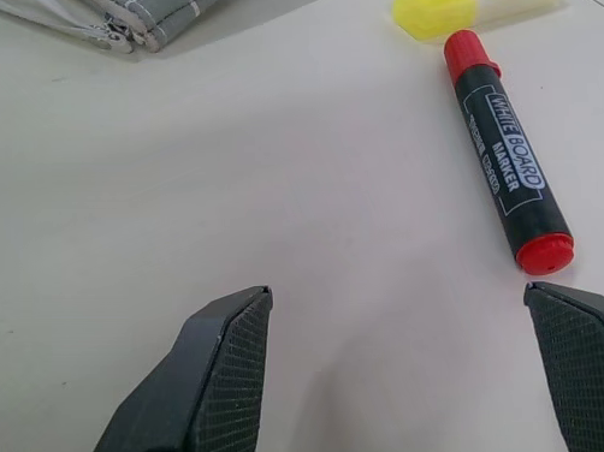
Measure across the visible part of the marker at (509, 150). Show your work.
Real span: about 1.8 cm
Edge pixels: (481, 162), (529, 142)
Apparent span = sqrt((529 - 481)^2 + (162 - 142)^2) = 52 px
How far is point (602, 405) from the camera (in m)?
0.072
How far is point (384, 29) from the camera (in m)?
0.225
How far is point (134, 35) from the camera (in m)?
0.190
